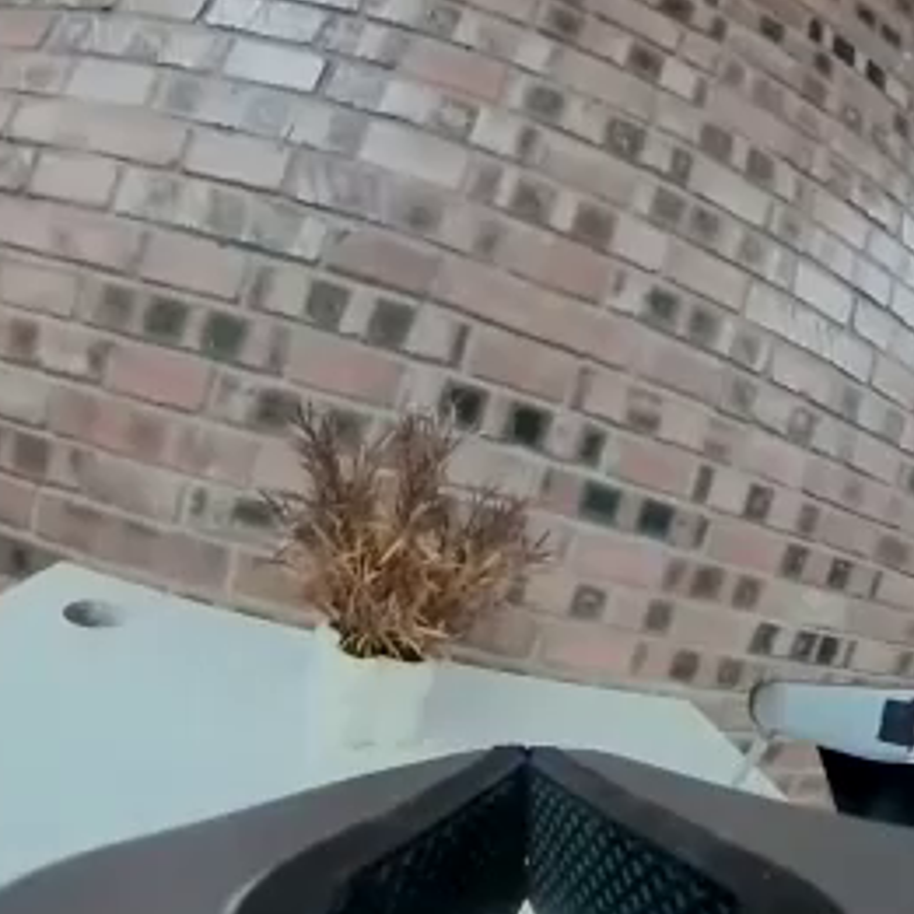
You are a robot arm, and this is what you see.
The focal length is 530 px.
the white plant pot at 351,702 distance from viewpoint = 37 centimeters
